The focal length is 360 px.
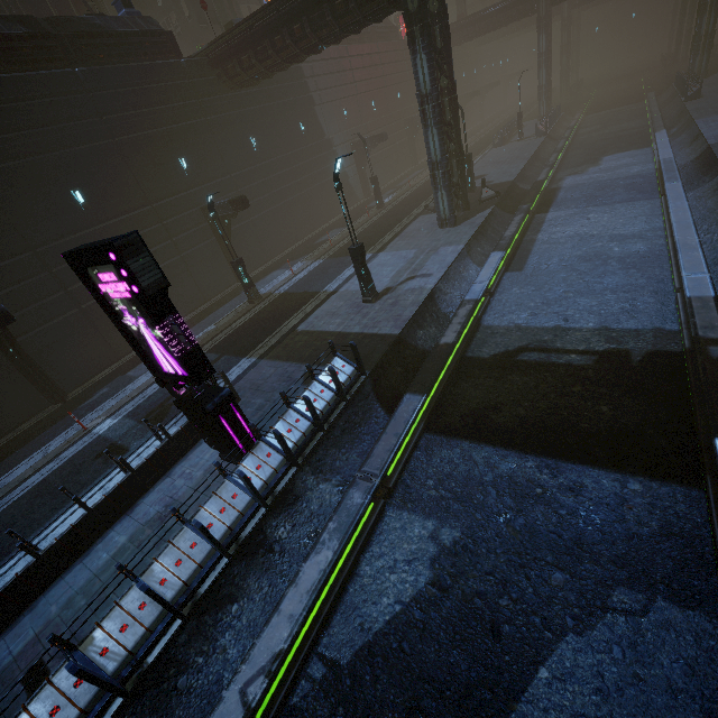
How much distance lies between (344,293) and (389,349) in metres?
5.92

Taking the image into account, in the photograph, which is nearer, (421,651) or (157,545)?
(421,651)

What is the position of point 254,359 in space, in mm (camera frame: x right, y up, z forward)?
(-4209, -23, 14406)

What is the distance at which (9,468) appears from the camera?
512 inches

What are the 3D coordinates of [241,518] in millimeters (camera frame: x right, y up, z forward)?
(-2610, -3559, 7992)

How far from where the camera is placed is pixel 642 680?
520 centimetres

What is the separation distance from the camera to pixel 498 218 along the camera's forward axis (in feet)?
70.1

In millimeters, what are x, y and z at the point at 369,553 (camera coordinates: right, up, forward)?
(233, -4249, 7836)

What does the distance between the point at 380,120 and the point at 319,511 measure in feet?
131

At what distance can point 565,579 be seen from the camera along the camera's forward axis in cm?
644

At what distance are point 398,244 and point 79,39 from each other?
58.4 feet

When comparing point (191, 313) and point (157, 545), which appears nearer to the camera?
point (157, 545)

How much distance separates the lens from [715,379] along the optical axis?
316 inches

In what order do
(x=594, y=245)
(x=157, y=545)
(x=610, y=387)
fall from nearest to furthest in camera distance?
(x=157, y=545)
(x=610, y=387)
(x=594, y=245)

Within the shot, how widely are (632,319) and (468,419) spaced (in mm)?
6586

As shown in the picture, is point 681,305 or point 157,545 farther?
point 681,305

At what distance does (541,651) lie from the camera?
576cm

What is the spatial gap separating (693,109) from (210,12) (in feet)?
131

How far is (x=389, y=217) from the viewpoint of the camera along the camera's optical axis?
2669 centimetres

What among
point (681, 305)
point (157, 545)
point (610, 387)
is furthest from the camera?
point (681, 305)

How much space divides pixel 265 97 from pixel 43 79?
13.3 metres

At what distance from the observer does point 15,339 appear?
14.6 meters

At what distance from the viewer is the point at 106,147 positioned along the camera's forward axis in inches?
684
